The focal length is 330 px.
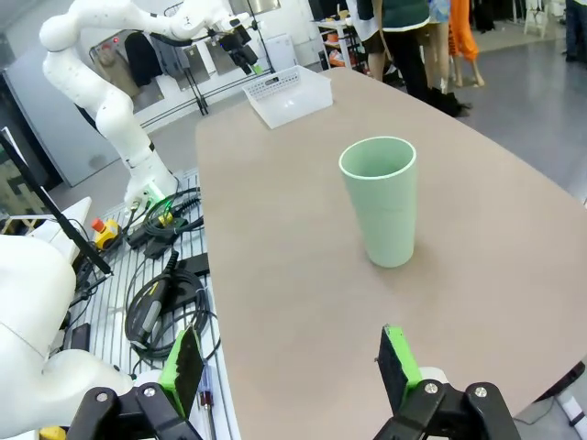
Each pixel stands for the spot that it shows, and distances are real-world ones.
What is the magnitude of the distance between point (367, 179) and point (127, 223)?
0.939 m

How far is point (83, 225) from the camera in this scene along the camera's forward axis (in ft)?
3.459

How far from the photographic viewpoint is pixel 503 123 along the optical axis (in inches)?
81.66

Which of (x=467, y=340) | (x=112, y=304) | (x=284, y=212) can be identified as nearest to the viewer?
(x=467, y=340)

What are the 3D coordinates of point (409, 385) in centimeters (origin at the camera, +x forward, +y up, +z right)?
(9.1, -4.7, 3.5)

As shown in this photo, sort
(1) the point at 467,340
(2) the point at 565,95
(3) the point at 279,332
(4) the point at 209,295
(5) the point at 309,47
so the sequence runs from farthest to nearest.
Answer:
(5) the point at 309,47 > (2) the point at 565,95 > (4) the point at 209,295 > (3) the point at 279,332 > (1) the point at 467,340

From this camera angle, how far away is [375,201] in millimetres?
354

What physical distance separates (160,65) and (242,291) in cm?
396.3

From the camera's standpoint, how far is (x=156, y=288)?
693 mm

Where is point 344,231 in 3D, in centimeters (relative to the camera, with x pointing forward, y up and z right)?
(51.8, 0.3, 7.6)

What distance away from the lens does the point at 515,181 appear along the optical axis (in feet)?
1.575

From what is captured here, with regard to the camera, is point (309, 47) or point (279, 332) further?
point (309, 47)

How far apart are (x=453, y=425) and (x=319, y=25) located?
12.080 ft

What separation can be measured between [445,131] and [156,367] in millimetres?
772

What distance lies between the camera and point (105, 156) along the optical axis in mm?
3644

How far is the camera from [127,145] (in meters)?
0.875

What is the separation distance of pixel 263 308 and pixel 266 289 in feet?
0.109

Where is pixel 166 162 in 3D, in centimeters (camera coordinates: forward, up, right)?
(304.8, 69.3, -127.5)

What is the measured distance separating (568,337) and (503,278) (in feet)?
0.399

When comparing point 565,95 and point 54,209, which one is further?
point 565,95

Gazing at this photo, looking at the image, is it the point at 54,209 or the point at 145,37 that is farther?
the point at 145,37

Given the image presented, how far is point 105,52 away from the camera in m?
3.023

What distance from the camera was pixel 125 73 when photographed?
3278 mm
